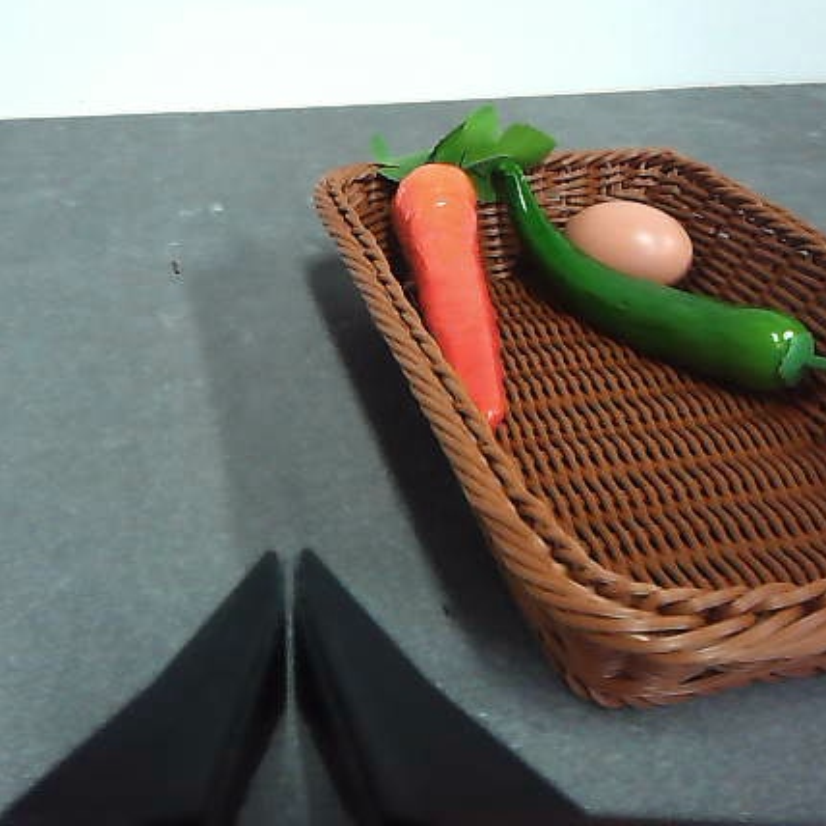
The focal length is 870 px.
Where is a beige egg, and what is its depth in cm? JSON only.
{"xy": [633, 238], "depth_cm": 40.5}
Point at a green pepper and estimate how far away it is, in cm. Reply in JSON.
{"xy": [753, 348], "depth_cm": 33.5}
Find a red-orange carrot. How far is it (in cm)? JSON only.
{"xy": [437, 197], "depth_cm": 38.8}
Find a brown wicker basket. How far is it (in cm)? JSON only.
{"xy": [689, 531], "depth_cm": 29.1}
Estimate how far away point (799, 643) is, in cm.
19.2
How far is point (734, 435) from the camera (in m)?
0.334
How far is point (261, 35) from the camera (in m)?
0.711
